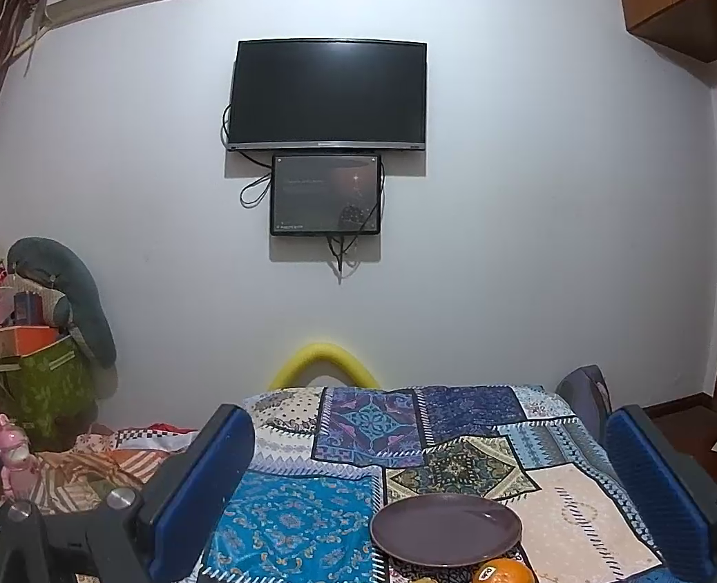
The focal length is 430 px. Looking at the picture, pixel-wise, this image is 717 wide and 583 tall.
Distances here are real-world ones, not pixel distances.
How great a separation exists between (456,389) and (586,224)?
45.17 inches

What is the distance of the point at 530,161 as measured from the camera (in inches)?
61.29

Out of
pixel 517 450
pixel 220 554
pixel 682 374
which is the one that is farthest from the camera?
pixel 682 374

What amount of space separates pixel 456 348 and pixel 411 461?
3.231 ft

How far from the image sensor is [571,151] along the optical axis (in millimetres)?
1560

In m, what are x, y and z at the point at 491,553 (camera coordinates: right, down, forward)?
(0.138, 0.300, 0.399)

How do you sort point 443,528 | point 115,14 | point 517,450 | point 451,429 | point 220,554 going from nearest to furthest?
1. point 220,554
2. point 443,528
3. point 517,450
4. point 451,429
5. point 115,14

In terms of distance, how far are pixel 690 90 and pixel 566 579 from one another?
2.382 m

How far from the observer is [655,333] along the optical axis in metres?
1.709

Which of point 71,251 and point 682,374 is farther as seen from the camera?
point 682,374

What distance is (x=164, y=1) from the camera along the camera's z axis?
1.375 meters

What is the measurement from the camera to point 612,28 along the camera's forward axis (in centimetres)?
149.2

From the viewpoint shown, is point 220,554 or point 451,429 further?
point 451,429

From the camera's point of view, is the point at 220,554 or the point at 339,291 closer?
the point at 220,554

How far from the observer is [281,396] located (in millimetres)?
882

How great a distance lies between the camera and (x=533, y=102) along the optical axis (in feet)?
5.006

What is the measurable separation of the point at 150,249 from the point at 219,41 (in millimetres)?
852

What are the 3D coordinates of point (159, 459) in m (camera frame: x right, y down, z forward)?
(-0.478, 0.382, 0.862)

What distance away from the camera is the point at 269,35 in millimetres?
1435

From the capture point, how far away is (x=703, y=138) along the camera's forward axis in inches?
62.62

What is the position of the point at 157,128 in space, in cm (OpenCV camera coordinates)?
(-81.2, -62.3, 145.3)

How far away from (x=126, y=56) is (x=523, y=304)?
78.23 inches

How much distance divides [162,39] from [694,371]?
10.139 ft
